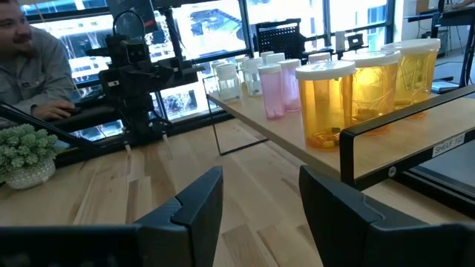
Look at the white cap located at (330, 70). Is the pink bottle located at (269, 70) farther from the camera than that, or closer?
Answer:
Farther.
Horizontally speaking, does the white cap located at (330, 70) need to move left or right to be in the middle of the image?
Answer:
Left.
